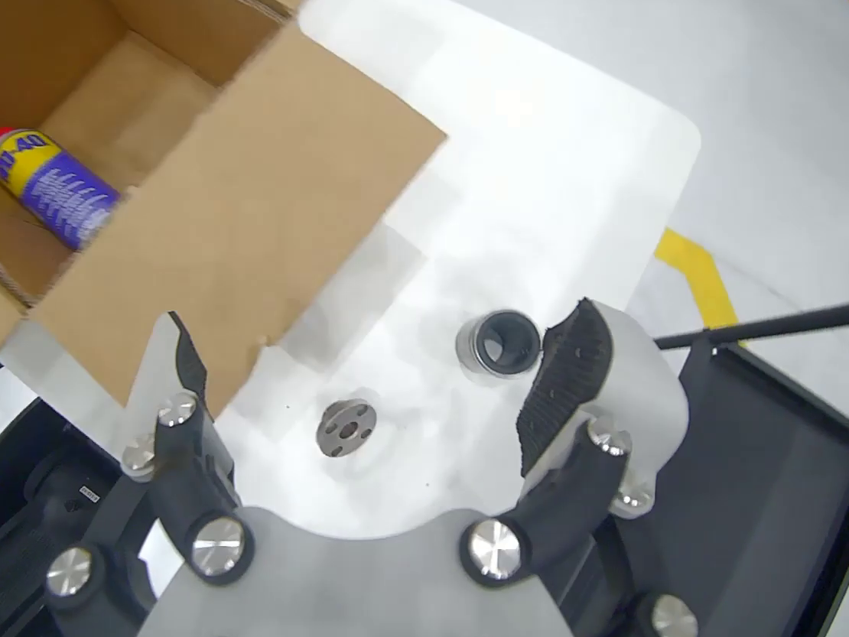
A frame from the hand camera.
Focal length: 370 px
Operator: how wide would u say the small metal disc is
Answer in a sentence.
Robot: It's about 1.7 inches across.
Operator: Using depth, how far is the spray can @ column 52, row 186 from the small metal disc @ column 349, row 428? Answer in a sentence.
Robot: The distance is about 13.3 inches.
